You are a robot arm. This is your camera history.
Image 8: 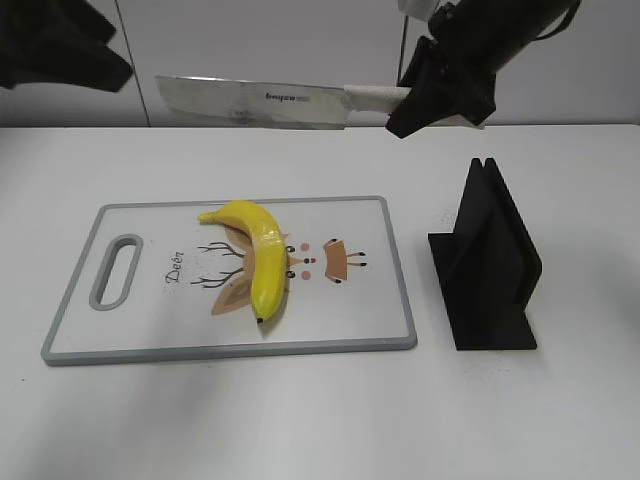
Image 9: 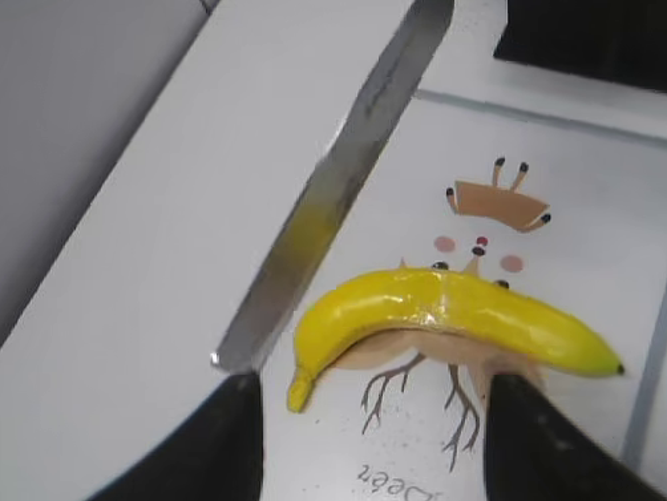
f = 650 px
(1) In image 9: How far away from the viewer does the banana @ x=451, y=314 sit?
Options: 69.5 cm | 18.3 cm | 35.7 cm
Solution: 35.7 cm
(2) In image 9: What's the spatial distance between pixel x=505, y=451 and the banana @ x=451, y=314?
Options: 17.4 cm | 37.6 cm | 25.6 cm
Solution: 25.6 cm
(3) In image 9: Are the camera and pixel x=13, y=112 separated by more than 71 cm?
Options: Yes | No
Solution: No
